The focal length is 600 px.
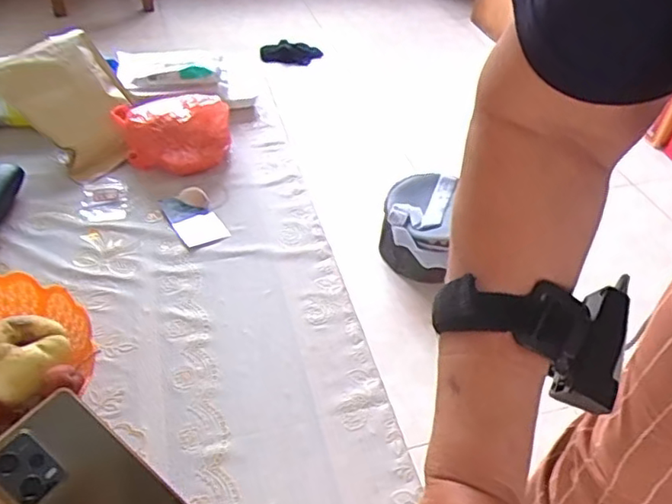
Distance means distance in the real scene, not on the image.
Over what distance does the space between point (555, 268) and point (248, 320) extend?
34.7 centimetres

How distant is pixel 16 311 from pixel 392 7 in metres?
2.273

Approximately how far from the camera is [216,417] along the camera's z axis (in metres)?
0.512

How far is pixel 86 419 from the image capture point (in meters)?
0.434

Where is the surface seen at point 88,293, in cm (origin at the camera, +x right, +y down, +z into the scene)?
(-25.2, 4.2, 61.3)

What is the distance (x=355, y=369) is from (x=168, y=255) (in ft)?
0.817

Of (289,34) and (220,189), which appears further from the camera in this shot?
(289,34)

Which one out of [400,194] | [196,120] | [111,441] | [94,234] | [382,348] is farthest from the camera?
[400,194]

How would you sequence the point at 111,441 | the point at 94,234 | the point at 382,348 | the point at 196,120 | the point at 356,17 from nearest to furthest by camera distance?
the point at 111,441, the point at 94,234, the point at 196,120, the point at 382,348, the point at 356,17

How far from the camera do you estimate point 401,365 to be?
3.972 ft

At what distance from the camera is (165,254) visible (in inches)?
25.84

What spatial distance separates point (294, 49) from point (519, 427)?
2167 mm

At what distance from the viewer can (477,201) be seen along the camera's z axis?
0.324 meters

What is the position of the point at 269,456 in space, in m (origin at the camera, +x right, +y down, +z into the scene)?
(-0.055, 0.167, 0.492)

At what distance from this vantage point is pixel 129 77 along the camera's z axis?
929mm

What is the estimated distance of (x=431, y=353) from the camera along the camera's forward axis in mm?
1243

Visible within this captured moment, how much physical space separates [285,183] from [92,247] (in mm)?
241

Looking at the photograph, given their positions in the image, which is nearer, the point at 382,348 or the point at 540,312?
the point at 540,312

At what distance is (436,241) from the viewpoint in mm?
1278

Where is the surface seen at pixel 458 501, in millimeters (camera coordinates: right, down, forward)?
(61, 124, 300)

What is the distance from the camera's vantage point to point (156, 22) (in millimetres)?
2693

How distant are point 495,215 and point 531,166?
0.032 meters
